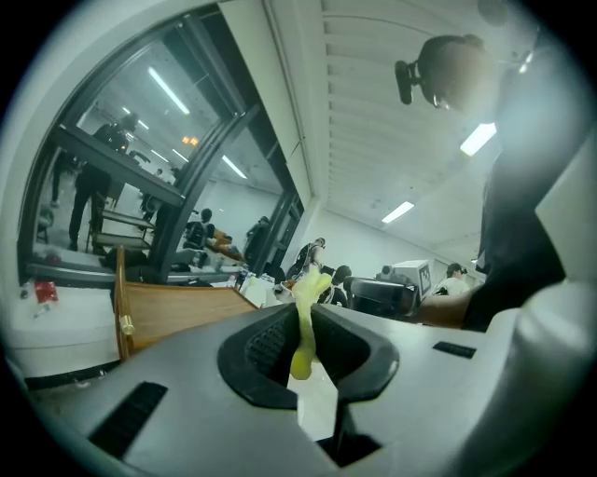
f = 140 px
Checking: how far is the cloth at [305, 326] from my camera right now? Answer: 0.10m.
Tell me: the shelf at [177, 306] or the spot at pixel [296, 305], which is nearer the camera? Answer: The spot at pixel [296, 305].
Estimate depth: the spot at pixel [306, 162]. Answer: 2.36m.
